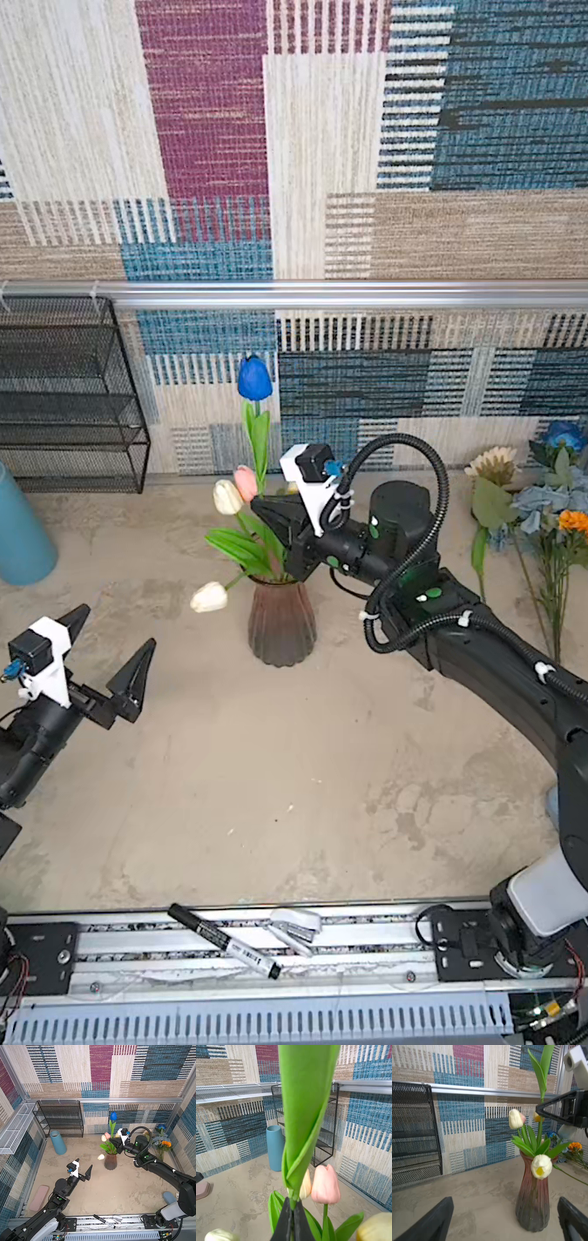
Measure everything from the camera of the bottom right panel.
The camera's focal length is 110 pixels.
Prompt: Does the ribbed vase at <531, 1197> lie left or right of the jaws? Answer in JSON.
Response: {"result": "right"}

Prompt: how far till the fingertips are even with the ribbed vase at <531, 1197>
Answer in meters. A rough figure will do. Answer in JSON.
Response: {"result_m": 0.13}

